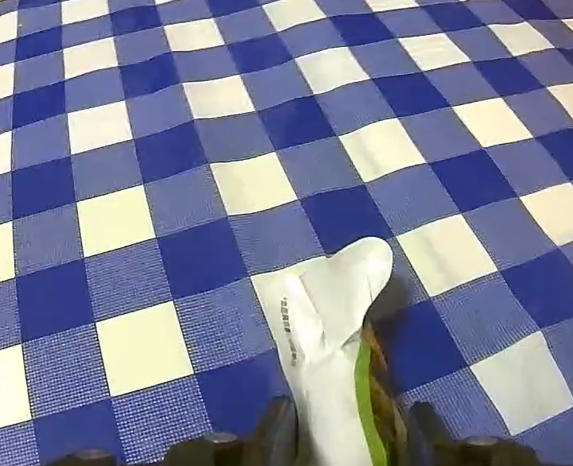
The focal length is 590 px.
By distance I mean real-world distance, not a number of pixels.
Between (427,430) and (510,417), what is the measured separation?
7.2 cm

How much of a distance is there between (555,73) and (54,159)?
0.243m

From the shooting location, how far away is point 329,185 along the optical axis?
229mm

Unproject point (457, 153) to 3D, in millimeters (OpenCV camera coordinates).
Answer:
(70, -34, 237)

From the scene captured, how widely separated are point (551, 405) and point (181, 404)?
0.382ft

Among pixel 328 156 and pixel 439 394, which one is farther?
pixel 328 156

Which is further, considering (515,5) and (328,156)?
(515,5)

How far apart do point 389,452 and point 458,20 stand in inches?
9.84

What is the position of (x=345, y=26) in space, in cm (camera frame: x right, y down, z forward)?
(2.9, -10.7, 29.4)

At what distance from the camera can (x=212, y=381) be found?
0.587 ft

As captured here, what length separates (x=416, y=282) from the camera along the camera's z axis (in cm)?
20.0

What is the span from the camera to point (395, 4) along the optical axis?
12.18 inches

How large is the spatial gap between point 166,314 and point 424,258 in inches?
3.61

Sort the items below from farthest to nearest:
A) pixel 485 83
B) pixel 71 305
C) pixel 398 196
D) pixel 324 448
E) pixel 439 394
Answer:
pixel 485 83
pixel 398 196
pixel 71 305
pixel 439 394
pixel 324 448

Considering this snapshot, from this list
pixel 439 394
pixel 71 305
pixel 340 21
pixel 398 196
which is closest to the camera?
pixel 439 394

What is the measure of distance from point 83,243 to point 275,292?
7.4 cm

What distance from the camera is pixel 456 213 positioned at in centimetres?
21.8

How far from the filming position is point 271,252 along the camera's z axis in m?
0.209

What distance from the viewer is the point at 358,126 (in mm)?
249

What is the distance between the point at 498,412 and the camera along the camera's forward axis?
0.169 meters

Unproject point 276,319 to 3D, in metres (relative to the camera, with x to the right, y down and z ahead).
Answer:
(-0.004, 0.028, 0.192)

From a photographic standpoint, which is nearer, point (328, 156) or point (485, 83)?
point (328, 156)

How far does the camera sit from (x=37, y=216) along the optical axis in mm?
220
